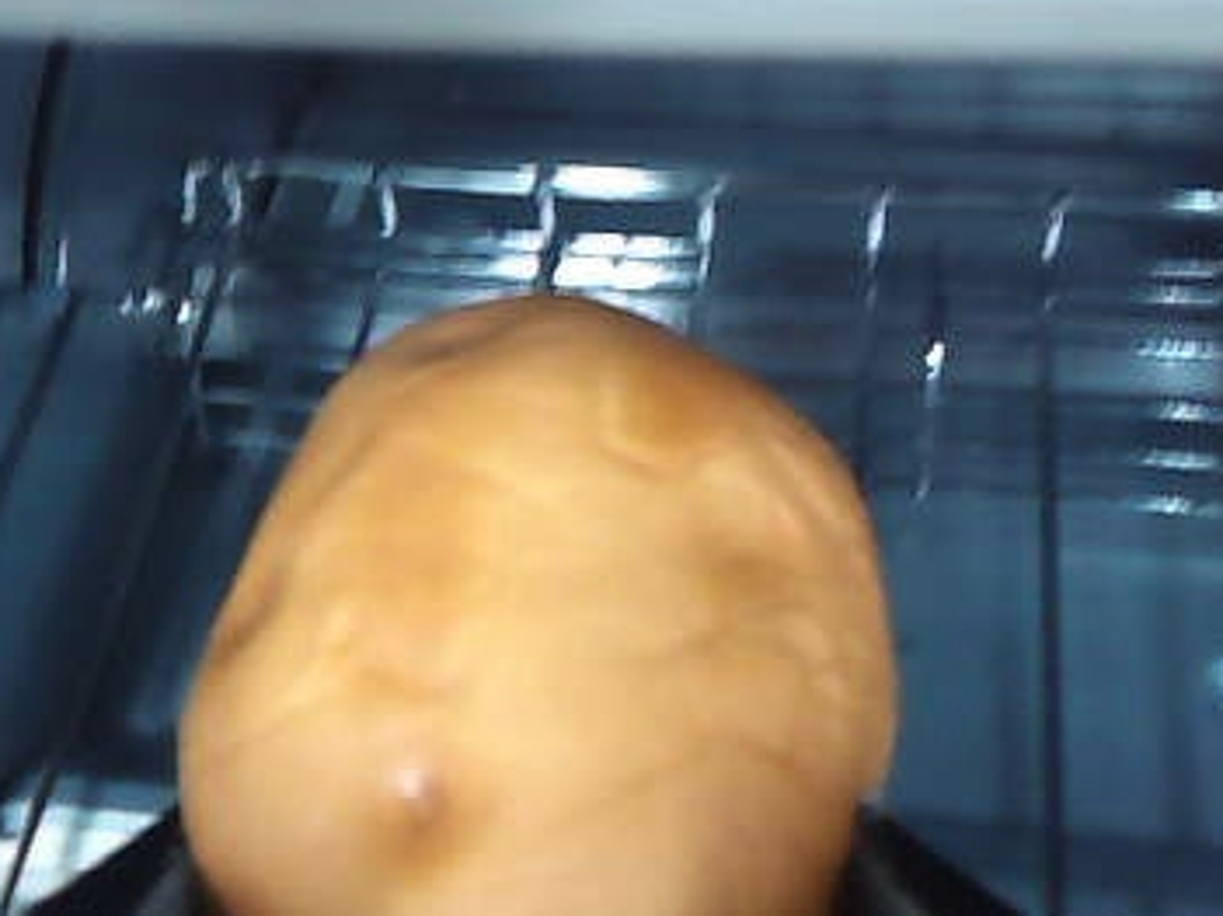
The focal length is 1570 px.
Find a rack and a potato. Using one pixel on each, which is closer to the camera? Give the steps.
Rack: at (1217, 447), depth ~ 26.0 cm
Potato: at (545, 774), depth ~ 10.4 cm
Comparison: 10.4 < 26.0
Answer: potato
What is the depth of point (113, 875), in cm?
11.3
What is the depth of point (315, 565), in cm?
11.5
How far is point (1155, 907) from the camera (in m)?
0.221
